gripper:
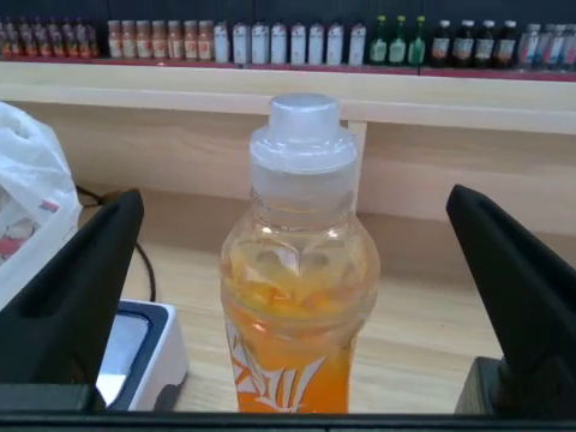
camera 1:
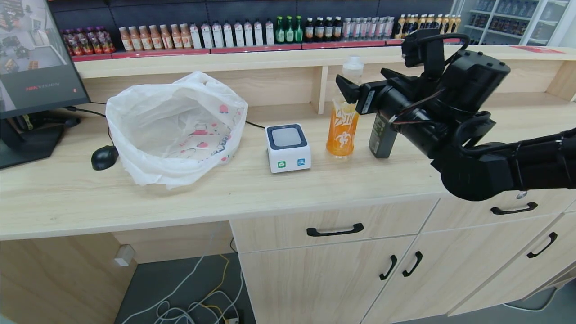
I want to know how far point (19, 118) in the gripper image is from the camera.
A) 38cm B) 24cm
A)
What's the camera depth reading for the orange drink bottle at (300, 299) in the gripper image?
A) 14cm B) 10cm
A)
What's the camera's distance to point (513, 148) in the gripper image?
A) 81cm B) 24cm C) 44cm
C)
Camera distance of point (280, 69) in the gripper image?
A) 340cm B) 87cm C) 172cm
C)
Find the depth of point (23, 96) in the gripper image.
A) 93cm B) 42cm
B)
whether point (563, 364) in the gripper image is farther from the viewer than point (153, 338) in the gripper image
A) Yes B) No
B)
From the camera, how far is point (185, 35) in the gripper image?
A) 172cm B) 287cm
A)
